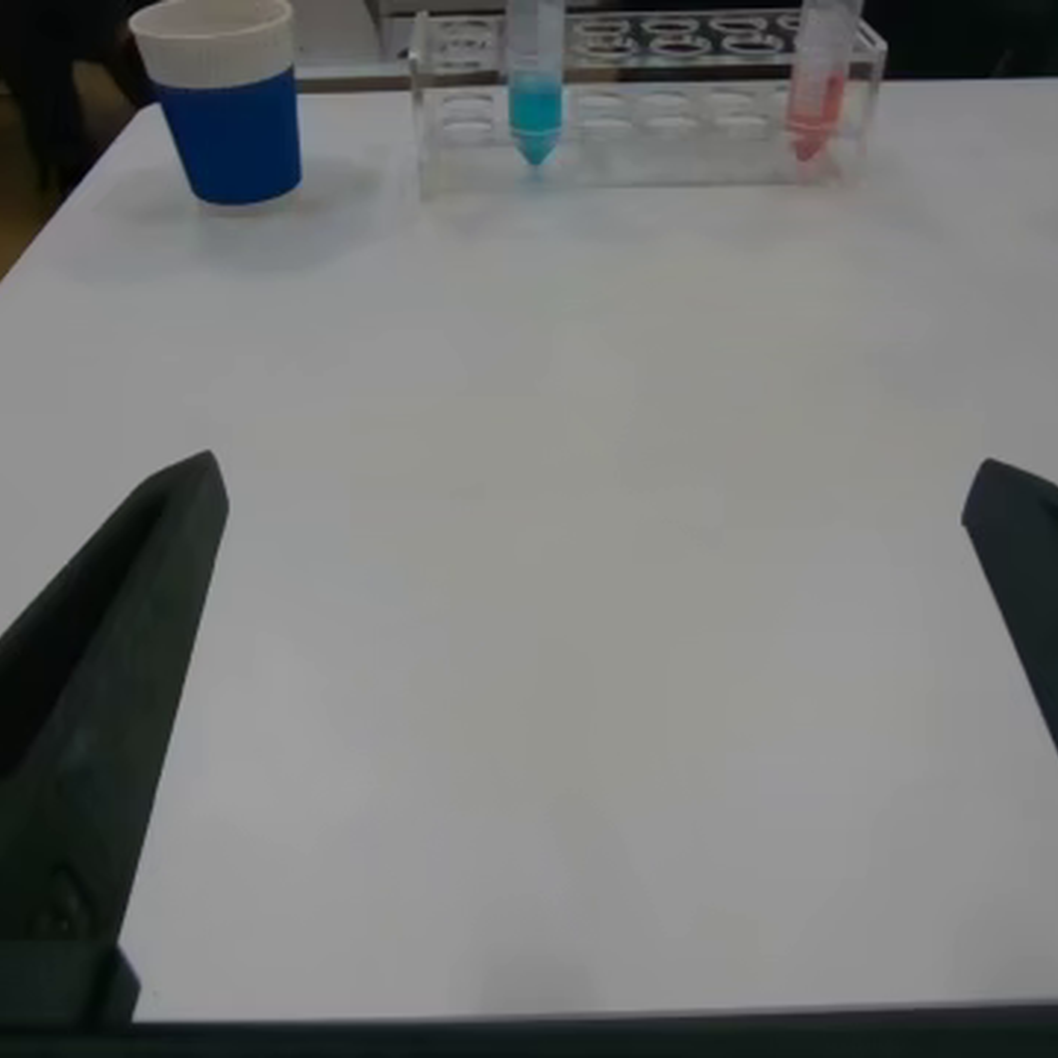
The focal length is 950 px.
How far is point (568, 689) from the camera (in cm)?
27.5
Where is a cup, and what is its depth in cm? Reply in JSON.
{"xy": [248, 163], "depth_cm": 47.6}
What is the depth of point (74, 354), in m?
0.405
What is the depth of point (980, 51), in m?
1.018
